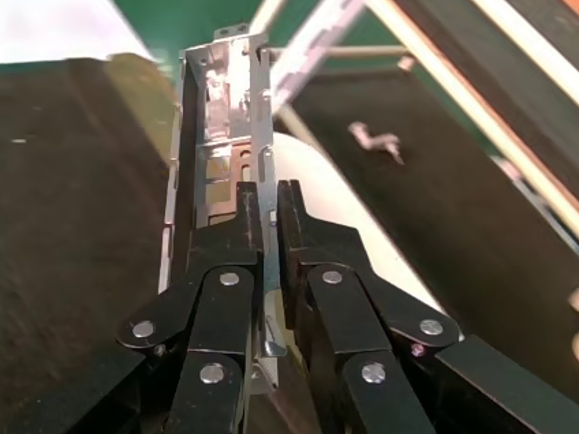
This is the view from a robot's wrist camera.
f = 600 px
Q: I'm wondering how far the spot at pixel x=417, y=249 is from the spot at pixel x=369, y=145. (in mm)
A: 271
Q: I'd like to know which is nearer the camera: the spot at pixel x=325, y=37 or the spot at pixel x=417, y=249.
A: spot at pixel x=325, y=37
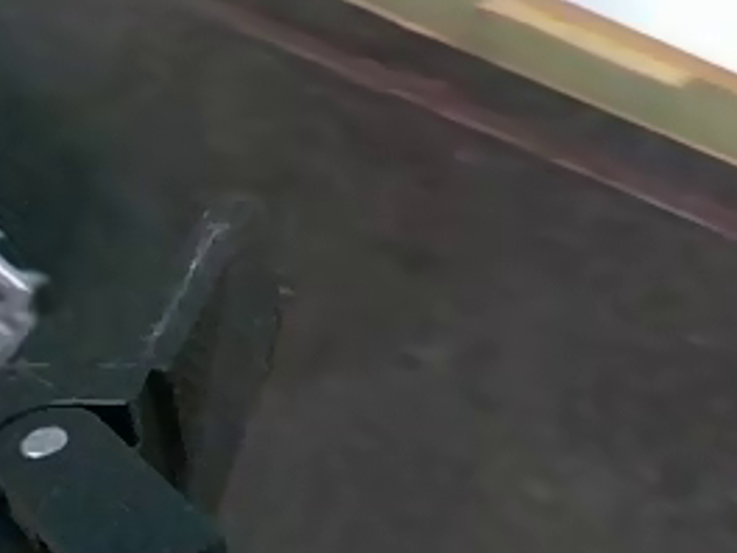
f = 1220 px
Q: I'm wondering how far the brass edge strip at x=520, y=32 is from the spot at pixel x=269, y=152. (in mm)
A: 102
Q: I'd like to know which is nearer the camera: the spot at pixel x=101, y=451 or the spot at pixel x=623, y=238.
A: spot at pixel x=101, y=451
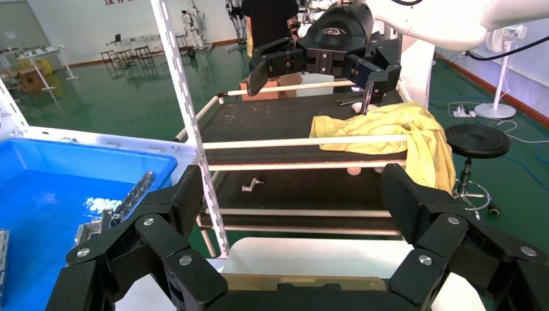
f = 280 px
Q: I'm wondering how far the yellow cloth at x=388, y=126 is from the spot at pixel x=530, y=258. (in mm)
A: 1178
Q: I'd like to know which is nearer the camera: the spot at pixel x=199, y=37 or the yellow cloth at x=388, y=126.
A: yellow cloth at x=388, y=126
